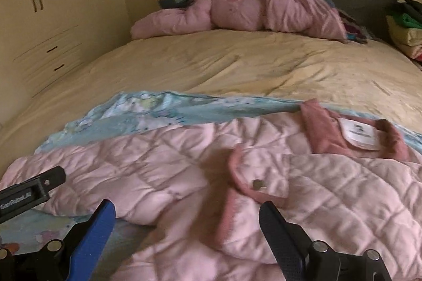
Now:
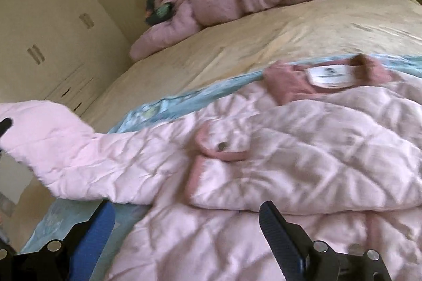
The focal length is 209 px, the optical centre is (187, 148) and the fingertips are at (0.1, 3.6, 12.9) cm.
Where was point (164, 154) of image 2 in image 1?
[173, 167]
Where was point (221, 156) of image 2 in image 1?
[255, 196]
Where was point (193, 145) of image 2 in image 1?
[221, 170]
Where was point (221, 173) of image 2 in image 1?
[254, 216]
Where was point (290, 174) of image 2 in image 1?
[329, 236]
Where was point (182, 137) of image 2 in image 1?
[197, 151]
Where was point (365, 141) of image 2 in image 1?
[392, 217]
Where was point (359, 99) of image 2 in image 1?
[390, 173]
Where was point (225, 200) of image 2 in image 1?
[262, 254]
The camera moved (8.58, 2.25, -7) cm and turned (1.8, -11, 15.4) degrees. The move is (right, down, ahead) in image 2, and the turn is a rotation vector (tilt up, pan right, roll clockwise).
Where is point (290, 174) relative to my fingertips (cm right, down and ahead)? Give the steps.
Match in image 1: (329, 236)
Lens distortion: too large to triangulate
Depth by eye ~ 19.8 cm
Right of the camera ~ 10.7 cm
Down from the camera ~ 2.6 cm
From the fingertips = (right, down, depth) - fingertips = (10.7, 2.6, 19.8) - (0.1, 3.6, 12.9) = (10.6, -1.0, 6.9) cm
Would the fingertips close on that exact spot? no
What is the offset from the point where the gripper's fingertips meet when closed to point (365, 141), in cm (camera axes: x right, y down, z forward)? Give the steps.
Match in image 1: (392, 217)
Lens distortion: too large to triangulate
Depth by eye ~ 15.8 cm
Right of the camera ~ 18.5 cm
Down from the camera ~ -0.8 cm
From the fingertips = (right, down, depth) - fingertips = (18.5, -0.8, 15.8) - (0.1, 3.6, 12.9) = (18.4, -4.4, 2.9) cm
Would the fingertips close on that exact spot? no
